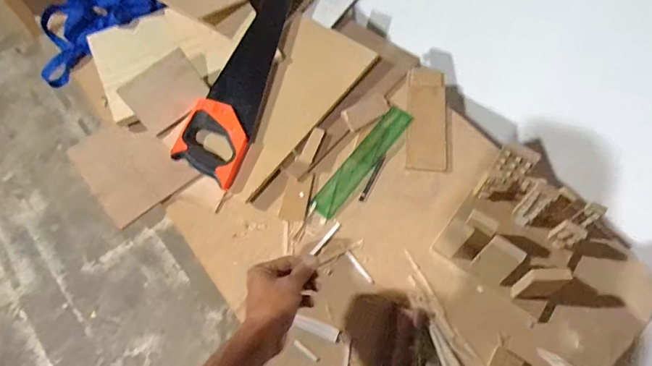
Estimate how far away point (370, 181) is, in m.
0.72
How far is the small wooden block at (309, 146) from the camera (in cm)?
71.5
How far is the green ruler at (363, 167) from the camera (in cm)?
73.1
